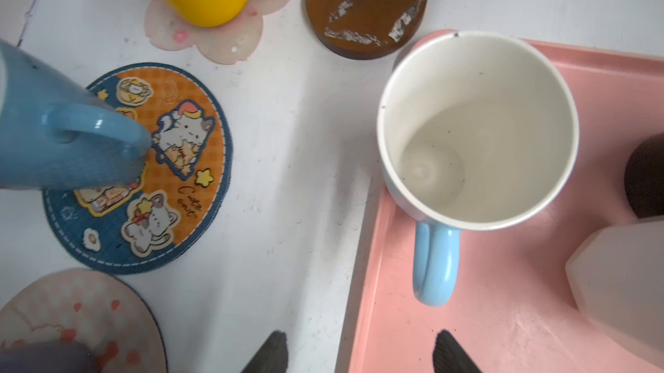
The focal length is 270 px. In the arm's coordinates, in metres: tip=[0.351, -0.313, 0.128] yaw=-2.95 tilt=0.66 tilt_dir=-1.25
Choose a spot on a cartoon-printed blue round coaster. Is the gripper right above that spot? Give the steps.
Cartoon-printed blue round coaster: pixel (125, 227)
Going straight down, the gripper lands at: (373, 290)
Offset right in the picture ≈ -0.214 m
Offset up in the picture ≈ 0.048 m
Picture right, in the arm's axes = (cos(yaw), sin(yaw)) = (cos(-2.95), sin(-2.95)) = (-0.982, -0.190)
Picture up, in the arm's axes = (-sin(yaw), cos(yaw)) = (0.190, -0.982)
Move = offset right × picture right + offset up × picture up = -0.214 × (-0.982, -0.190) + 0.048 × (0.190, -0.982) = (0.219, -0.006) m
Target = tip + move = (0.351, -0.313) + (0.219, -0.006) = (0.570, -0.319) m
Distance to move = √(0.219² + (-0.006)²) = 0.219 m
Lined up (within 0.02 m)? 0.219 ≥ 0.02, so no
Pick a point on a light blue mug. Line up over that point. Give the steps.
Light blue mug: pixel (469, 97)
Going straight down, the gripper lands at: (373, 290)
Offset right in the picture ≈ 0.060 m
Offset up in the picture ≈ 0.111 m
Picture right, in the arm's axes = (cos(yaw), sin(yaw)) = (cos(-2.95), sin(-2.95)) = (-0.982, -0.190)
Picture up, in the arm's axes = (-sin(yaw), cos(yaw)) = (0.190, -0.982)
Move = offset right × picture right + offset up × picture up = 0.060 × (-0.982, -0.190) + 0.111 × (0.190, -0.982) = (-0.038, -0.120) m
Target = tip + move = (0.351, -0.313) + (-0.038, -0.120) = (0.313, -0.433) m
Distance to move = √((-0.038)² + (-0.120)²) = 0.126 m
Lined up to begin with (within 0.02 m)? 0.126 ≥ 0.02, so no
